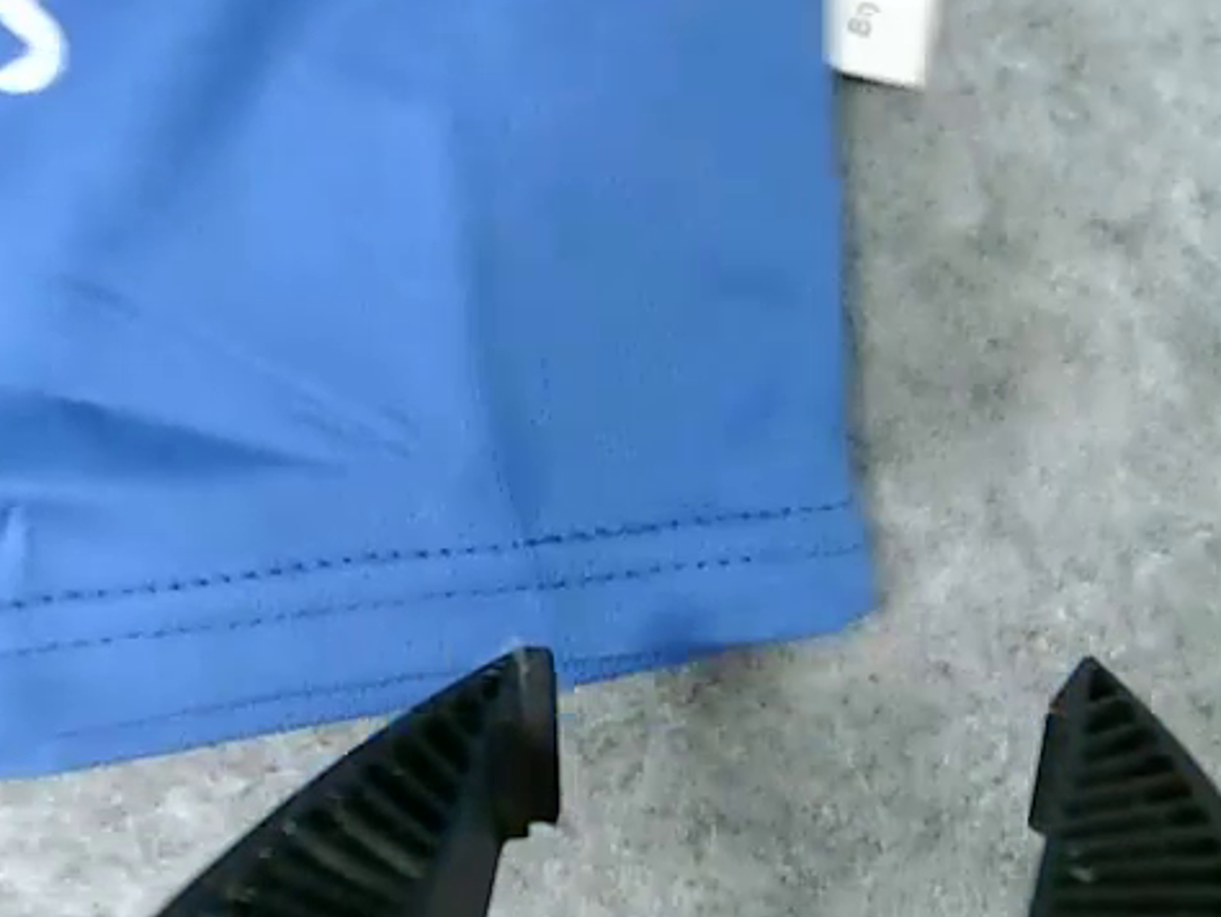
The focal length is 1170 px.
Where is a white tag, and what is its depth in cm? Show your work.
Pixel: (879, 3)
Edge pixels: (829, 8), (935, 29)
Span in the image = sqrt((935 - 829)^2 + (29 - 8)^2) = 108 px
Real span ≈ 1.5 cm
Depth = focal length * real span / span in the image = 1170 * 1.5 / 108 = 16.2 cm
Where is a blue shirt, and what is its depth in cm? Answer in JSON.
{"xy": [331, 312], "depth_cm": 15.4}
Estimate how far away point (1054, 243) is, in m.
0.16
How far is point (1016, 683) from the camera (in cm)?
16.9
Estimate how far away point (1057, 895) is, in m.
0.09
